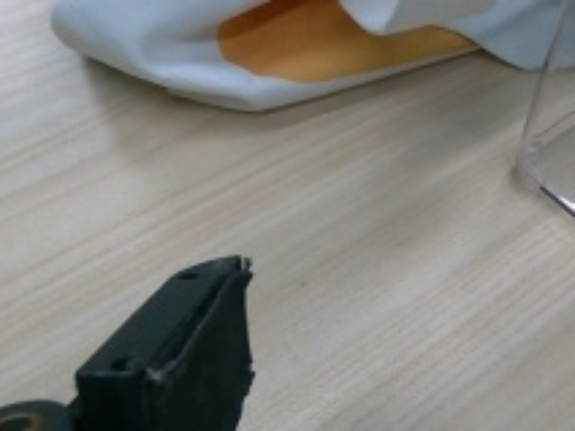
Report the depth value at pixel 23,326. It's about 0.15 m away.
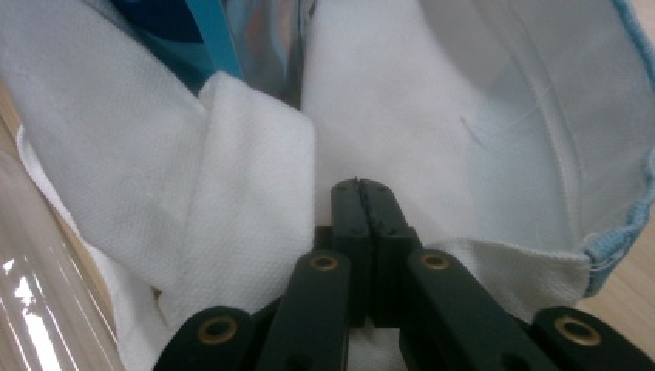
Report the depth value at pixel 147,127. It's about 0.09 m away.
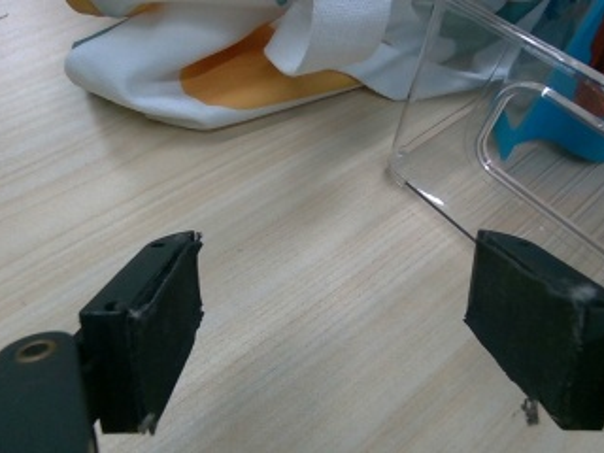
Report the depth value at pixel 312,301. It's about 0.14 m away.
